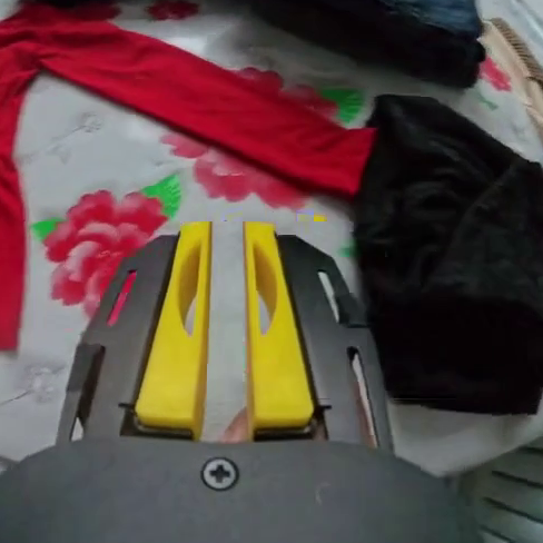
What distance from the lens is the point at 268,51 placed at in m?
0.421

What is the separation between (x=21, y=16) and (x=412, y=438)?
0.943 meters

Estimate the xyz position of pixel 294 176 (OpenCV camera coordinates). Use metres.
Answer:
(0.029, -0.110, 0.358)

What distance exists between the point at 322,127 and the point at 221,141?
140 millimetres

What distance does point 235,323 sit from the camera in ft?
1.011

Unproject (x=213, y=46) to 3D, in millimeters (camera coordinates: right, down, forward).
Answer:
(-78, -354, 405)

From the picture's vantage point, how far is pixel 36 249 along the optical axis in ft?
0.911

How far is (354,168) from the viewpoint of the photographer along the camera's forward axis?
36.1 cm

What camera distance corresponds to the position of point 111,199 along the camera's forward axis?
1.019ft

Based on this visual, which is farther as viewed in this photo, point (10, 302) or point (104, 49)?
point (104, 49)

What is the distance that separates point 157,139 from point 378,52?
1.296 feet

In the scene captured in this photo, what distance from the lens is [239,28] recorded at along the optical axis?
0.428 metres

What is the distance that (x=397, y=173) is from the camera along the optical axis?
32.8cm

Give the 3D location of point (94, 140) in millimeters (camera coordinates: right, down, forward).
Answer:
(-218, -162, 322)

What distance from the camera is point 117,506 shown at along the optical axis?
0.040 m

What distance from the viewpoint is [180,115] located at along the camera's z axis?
353 millimetres

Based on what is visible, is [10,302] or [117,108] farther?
[117,108]

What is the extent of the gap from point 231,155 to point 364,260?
0.195 m

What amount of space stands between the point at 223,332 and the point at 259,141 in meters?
0.230

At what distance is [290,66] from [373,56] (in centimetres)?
15.4

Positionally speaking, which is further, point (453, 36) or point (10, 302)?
point (453, 36)
